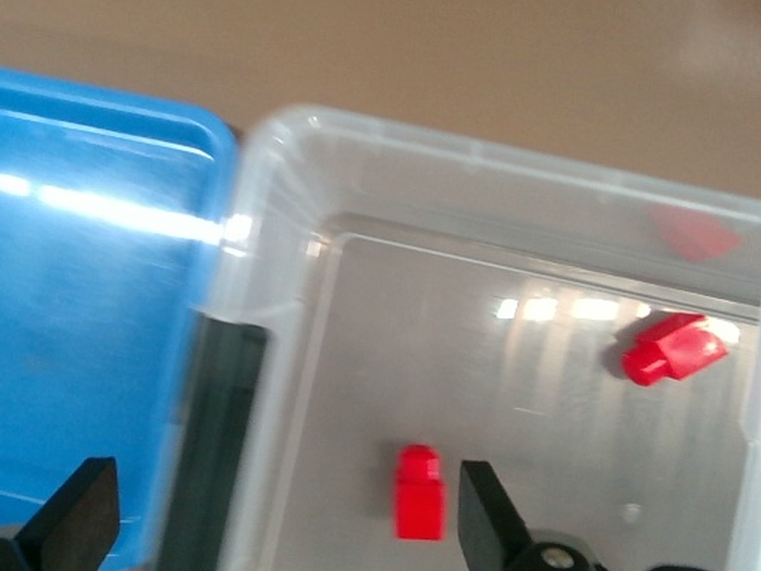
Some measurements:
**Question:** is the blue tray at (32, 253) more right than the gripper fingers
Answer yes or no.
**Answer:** no

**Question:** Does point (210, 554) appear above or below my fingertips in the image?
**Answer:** below

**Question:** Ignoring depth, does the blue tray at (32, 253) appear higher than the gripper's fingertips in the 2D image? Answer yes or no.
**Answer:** yes

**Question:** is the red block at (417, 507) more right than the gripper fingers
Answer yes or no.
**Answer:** yes

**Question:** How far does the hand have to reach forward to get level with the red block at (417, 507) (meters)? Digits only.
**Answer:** 0.209

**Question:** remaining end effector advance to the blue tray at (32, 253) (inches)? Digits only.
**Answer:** 10.9

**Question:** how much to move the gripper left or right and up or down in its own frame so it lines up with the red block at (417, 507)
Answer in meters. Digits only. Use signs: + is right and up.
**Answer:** (0.071, -0.110)

